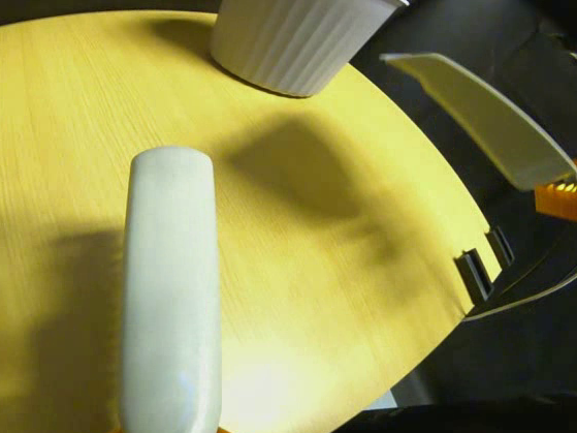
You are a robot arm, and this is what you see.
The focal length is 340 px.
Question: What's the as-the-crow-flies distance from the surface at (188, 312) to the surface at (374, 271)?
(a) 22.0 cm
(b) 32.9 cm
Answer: a

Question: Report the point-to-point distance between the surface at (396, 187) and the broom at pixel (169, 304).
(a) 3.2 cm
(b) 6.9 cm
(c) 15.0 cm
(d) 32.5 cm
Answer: d

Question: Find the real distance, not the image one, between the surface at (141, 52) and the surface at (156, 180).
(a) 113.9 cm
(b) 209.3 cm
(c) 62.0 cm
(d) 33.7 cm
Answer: d

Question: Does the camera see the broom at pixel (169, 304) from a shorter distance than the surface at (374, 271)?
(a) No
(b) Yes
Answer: b

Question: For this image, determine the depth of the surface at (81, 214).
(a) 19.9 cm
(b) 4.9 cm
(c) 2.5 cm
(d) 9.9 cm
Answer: a

